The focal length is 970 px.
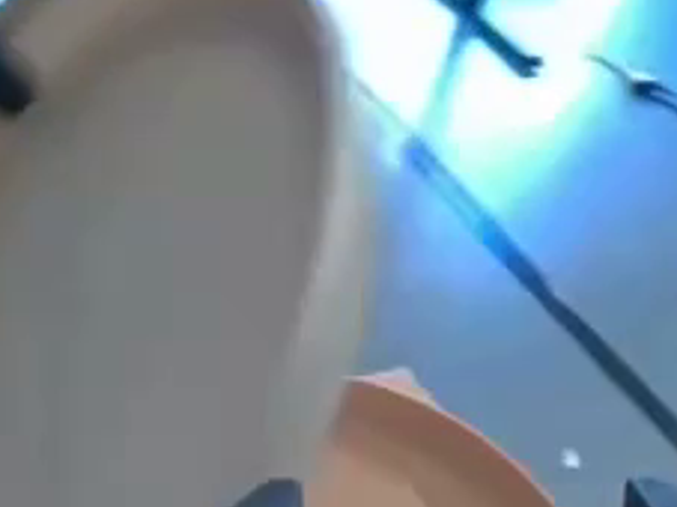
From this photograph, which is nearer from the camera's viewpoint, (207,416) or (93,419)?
(207,416)

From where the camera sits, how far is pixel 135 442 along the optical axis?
0.589ft

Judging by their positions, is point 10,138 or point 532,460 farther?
point 532,460

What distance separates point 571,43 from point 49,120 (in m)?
3.241

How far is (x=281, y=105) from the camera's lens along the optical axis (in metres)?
0.191

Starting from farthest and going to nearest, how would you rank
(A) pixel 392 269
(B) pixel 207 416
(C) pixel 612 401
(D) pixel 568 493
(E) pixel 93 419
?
(A) pixel 392 269 > (C) pixel 612 401 > (D) pixel 568 493 > (E) pixel 93 419 > (B) pixel 207 416

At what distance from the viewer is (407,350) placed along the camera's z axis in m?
1.955

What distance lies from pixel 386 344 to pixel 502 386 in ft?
0.822

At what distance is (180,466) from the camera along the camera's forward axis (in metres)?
0.167

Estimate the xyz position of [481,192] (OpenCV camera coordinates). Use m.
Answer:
(0.367, -0.151, 2.481)

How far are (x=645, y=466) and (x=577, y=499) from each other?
0.200 metres

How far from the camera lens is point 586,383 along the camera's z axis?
199.9 centimetres

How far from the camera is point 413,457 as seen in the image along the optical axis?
0.348 meters

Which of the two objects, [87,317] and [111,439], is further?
[87,317]

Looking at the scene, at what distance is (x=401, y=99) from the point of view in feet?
9.027

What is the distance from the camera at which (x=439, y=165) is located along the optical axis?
99.75 inches

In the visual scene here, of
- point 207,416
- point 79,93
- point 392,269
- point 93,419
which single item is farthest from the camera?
point 392,269

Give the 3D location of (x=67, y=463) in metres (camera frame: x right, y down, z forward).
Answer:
(-0.054, 0.042, 0.192)

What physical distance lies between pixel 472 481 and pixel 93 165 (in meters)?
0.181

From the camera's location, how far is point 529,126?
2.815 m

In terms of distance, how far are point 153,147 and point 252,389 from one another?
0.078m

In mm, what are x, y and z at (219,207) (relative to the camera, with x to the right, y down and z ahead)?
(-23, -9, 192)

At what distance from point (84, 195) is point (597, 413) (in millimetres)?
1832
